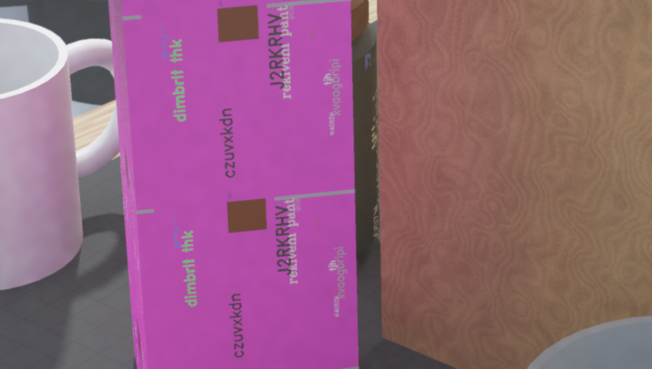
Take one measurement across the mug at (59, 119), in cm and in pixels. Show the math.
True size ≈ 8.3 cm
Opposite edges: (59, 38), (59, 268)
Size in the image = 268 − 38 = 230 px
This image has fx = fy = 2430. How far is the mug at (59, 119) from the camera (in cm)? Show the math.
Distance from the camera = focal length × true size / size in the image = 2430 × 8.3 / 230 = 87.7 cm
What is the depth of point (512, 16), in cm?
73.9
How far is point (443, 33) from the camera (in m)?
0.760
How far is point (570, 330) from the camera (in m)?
0.774
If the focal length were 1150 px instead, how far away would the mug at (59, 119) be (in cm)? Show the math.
Distance from the camera = focal length × true size / size in the image = 1150 × 8.3 / 230 = 41.5 cm
